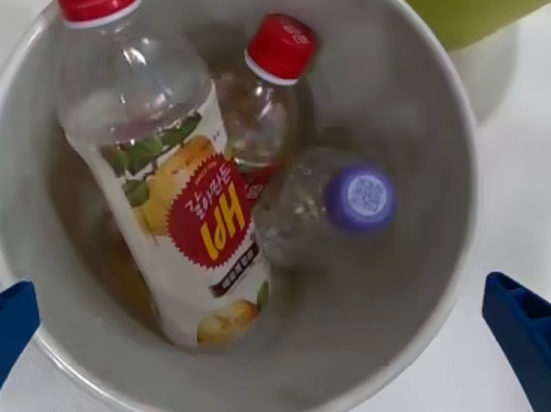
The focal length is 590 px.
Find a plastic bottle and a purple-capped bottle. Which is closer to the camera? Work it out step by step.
Plastic bottle: at (156, 132), depth ≈ 23.9 cm
Purple-capped bottle: at (324, 205), depth ≈ 28.1 cm
Compare the depths: 23.9 < 28.1
Answer: plastic bottle
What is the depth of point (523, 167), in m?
0.506
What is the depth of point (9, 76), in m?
0.233
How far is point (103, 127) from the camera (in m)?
0.242
